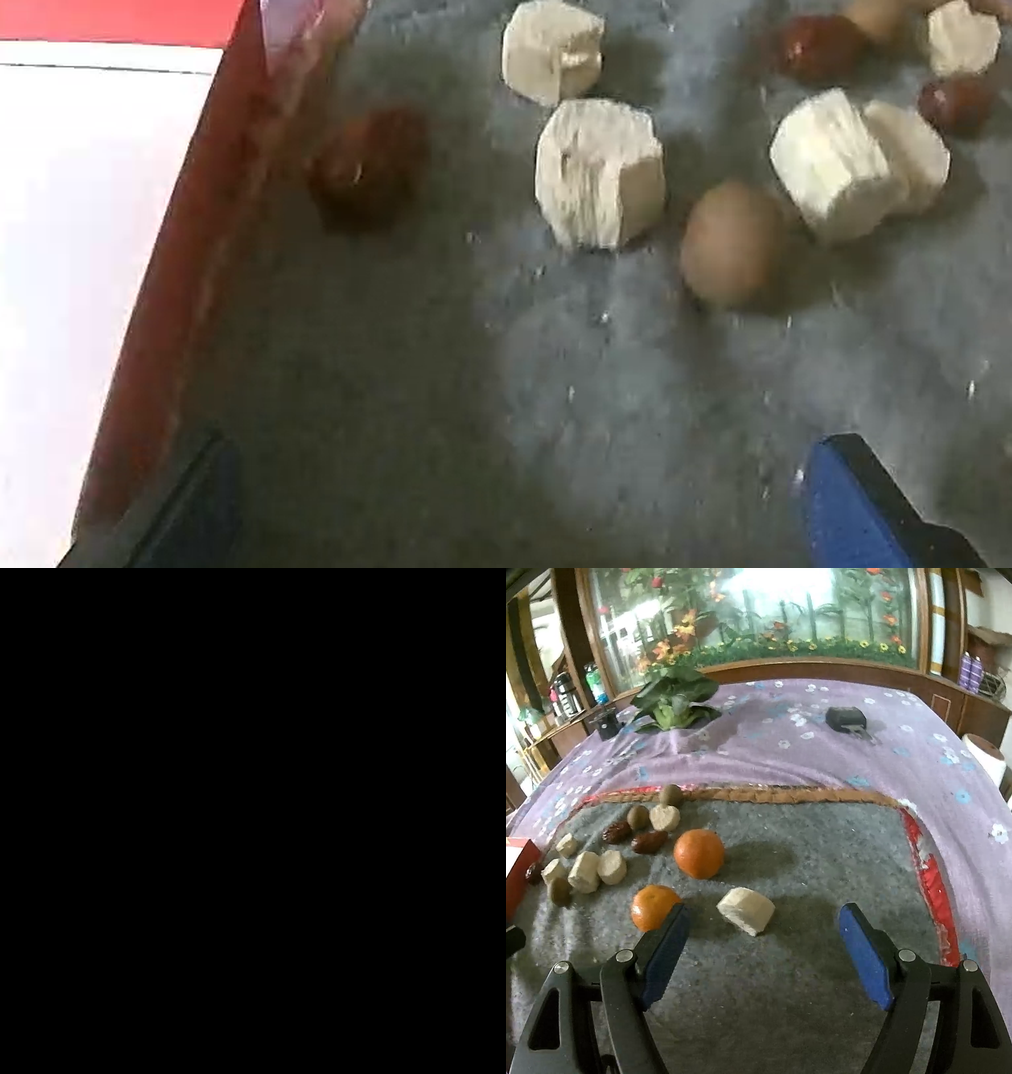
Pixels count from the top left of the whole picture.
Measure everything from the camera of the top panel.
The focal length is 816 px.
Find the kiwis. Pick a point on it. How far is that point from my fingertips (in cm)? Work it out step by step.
Where the fingertips would meet: at (522, 452), depth ≈ 13.1 cm
Kiwis: at (730, 243), depth ≈ 15.4 cm
Ahead = object depth − fingertip depth = 15.4 − 13.1 = 2.3 cm
Right of the fingertips ≈ 4.0 cm
Down from the fingertips ≈ -3.4 cm
Distance = √(ahead² + right² + down²) = √(2.3² + 4.0² + (-3.4)²) = 5.7 cm
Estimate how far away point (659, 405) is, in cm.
15.0
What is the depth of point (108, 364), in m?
0.14
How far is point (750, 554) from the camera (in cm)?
13.5
